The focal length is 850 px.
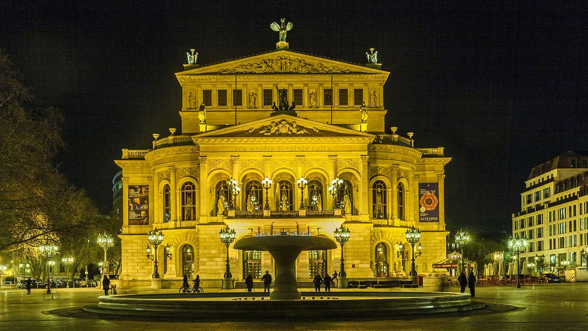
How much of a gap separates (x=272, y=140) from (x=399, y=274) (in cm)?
1666

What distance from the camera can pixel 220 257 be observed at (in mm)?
71938

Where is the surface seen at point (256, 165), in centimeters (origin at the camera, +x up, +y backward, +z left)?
(0, -7269, 324)

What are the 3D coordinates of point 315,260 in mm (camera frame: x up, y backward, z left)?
(-8022, -72375, -1850)

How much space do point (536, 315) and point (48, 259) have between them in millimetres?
46003

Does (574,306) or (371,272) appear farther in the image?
(371,272)

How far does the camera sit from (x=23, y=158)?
116 ft

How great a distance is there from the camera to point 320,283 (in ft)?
181

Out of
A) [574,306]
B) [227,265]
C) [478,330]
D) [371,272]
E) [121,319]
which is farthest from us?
[371,272]

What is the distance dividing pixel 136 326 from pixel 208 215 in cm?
4560

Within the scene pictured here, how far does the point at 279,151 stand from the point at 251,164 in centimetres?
261

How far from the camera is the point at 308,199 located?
73.4 metres

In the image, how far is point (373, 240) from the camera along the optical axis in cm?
7625

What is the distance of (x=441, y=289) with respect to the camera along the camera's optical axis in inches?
2319

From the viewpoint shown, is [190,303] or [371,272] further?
[371,272]

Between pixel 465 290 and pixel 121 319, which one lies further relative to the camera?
pixel 465 290

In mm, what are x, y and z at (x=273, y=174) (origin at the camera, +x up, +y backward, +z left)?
(-749, -72438, 1726)

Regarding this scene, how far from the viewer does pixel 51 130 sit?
36.3 meters

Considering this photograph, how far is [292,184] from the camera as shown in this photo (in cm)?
7394

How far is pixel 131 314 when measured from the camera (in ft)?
106

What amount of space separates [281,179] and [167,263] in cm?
1329

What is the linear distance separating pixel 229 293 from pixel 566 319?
2210 centimetres

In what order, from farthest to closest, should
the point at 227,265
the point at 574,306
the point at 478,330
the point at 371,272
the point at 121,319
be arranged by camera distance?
the point at 371,272
the point at 227,265
the point at 574,306
the point at 121,319
the point at 478,330
